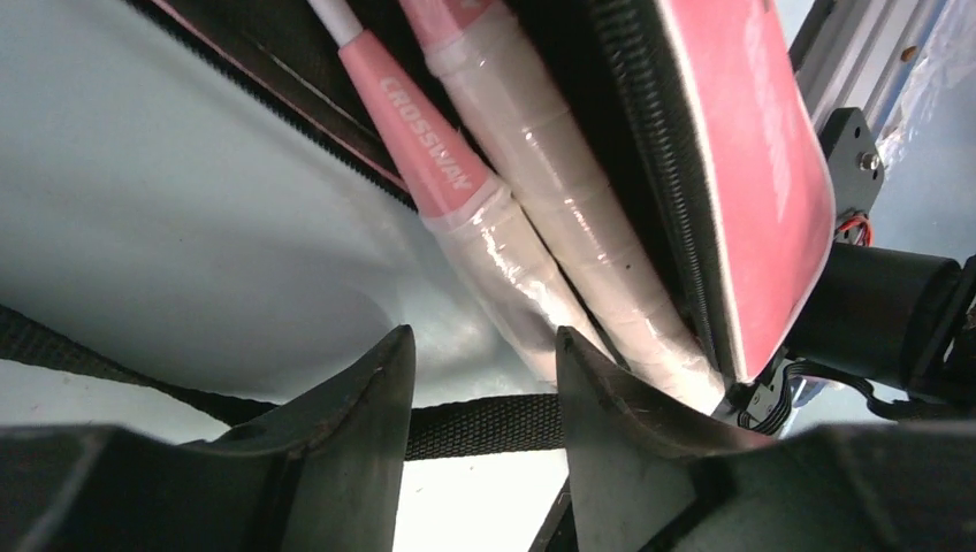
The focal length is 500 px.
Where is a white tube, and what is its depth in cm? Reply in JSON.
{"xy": [482, 58], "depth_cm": 11.0}
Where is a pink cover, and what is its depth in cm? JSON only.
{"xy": [770, 190], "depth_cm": 11.9}
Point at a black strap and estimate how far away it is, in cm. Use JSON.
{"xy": [496, 424], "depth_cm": 17.0}
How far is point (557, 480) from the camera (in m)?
0.209
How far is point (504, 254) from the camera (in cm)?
13.2
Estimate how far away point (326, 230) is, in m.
0.134
